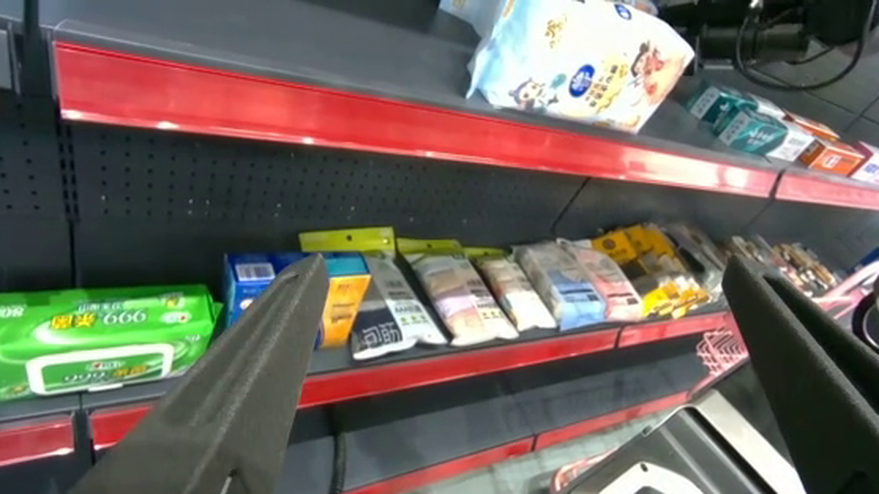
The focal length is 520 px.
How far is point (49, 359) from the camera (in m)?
0.514
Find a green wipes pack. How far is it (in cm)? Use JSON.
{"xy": [78, 340], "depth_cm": 51.7}
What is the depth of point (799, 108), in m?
1.197
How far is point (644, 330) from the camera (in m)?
1.140
